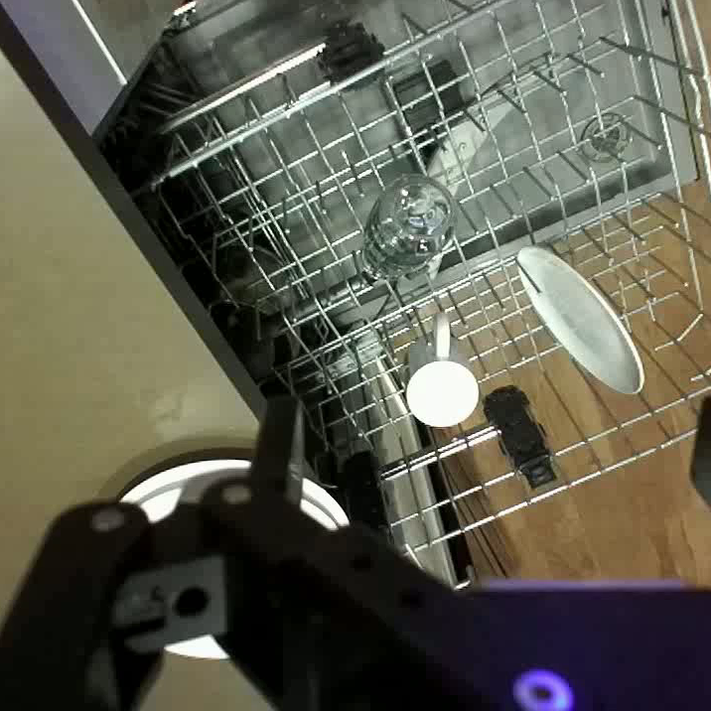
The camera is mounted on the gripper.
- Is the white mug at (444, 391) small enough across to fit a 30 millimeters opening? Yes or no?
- No.
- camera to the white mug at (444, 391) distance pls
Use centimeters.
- ~81.9 centimeters.
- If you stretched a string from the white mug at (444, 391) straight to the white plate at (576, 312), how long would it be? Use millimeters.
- ~171 millimeters.
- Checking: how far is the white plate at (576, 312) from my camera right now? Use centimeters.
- ~80.9 centimeters.
